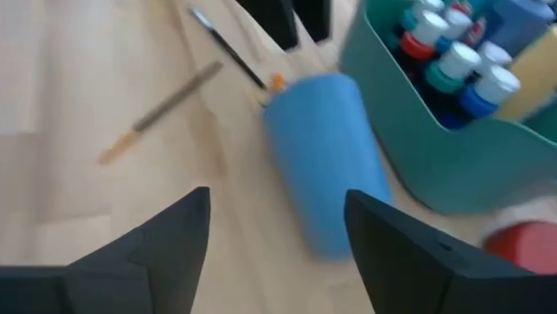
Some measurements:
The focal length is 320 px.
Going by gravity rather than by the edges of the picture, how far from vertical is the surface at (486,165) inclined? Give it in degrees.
7
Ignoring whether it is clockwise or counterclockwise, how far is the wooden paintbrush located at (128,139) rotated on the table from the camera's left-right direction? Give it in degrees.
64
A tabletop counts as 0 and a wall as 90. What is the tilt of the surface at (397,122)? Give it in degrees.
81
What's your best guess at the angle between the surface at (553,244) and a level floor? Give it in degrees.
1
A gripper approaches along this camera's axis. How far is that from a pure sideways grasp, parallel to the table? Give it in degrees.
49
